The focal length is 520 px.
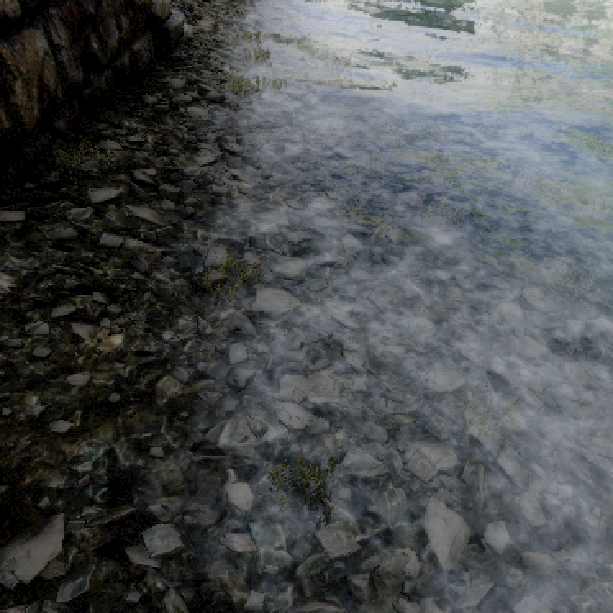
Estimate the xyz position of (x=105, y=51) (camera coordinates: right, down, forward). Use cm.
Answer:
(-188, -241, 540)

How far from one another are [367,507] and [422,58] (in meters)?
11.0

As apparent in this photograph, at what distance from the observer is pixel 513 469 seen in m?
2.44

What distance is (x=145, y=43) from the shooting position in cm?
647

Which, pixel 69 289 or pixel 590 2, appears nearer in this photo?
pixel 69 289

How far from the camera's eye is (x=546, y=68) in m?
11.5

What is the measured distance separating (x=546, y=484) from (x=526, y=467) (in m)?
0.13

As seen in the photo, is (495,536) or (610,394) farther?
(610,394)

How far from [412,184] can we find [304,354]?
9.66 feet

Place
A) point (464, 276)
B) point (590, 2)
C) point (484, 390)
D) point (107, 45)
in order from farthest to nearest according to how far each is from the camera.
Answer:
point (590, 2) → point (107, 45) → point (464, 276) → point (484, 390)

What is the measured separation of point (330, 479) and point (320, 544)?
0.30 meters

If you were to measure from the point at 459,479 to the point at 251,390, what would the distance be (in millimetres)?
1110

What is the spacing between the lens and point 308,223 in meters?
4.18

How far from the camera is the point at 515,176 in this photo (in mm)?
6077

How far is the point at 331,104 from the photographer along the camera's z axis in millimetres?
7071

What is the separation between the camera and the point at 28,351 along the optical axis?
8.55 ft

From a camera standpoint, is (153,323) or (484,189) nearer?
(153,323)

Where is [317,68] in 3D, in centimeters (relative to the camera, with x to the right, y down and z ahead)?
(22, -373, 856)

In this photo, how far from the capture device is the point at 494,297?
3.84m

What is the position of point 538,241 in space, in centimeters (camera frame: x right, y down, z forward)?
(219, -60, 479)

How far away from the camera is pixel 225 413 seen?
2.50m

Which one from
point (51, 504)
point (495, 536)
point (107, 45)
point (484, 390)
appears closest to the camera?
point (51, 504)

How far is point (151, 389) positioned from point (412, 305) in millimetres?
1817
